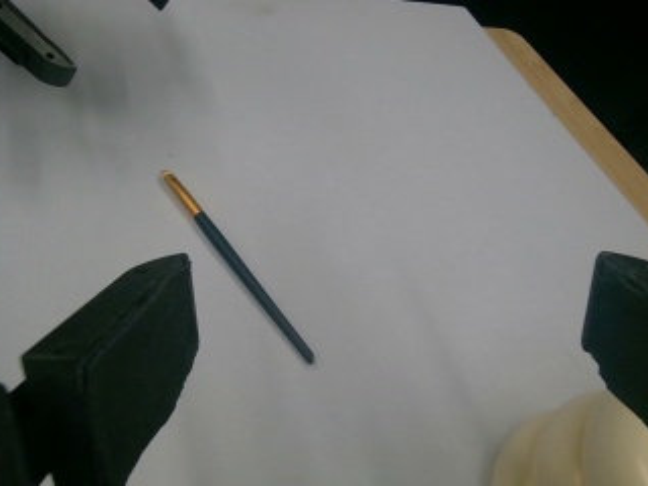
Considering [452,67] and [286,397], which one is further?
[452,67]

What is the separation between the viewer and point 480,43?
48.4cm

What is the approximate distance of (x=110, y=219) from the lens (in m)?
0.256

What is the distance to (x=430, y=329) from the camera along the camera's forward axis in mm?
259

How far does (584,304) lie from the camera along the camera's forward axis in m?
0.300

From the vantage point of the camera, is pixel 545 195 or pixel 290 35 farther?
pixel 290 35

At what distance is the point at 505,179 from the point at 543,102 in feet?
0.489

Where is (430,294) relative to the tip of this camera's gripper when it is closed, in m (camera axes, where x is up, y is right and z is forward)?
(-0.026, 0.052, 0.163)

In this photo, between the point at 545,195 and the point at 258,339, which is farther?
the point at 545,195

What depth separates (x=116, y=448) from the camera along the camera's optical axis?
63mm

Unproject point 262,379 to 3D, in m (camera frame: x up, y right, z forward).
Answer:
(-0.068, -0.030, 0.221)

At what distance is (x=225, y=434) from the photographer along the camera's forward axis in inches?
8.00

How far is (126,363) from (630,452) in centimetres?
15.7

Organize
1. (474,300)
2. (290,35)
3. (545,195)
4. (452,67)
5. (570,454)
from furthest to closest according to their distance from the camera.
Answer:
1. (452,67)
2. (290,35)
3. (545,195)
4. (474,300)
5. (570,454)

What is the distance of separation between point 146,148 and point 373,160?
158mm

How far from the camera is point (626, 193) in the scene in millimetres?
424

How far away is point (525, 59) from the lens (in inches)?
21.09

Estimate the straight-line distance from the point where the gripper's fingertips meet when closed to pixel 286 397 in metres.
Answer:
0.132

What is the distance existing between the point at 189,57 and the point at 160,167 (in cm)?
12.2

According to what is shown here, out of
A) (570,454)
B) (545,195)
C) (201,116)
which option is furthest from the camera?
(545,195)

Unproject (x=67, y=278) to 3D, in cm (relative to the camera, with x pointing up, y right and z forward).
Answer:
(-1.8, -13.0, 23.1)

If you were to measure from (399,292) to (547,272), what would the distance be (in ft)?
0.401

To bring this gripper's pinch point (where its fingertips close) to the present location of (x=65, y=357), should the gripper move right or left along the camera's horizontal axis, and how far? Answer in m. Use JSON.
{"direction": "left", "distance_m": 0.048}

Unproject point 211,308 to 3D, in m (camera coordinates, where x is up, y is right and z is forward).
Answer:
(-0.035, -0.059, 0.237)

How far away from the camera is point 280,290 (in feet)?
0.827

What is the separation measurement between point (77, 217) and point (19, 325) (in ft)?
0.215

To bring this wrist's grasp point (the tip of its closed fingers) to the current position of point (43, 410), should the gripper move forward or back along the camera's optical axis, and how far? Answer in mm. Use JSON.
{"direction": "back", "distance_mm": 53}
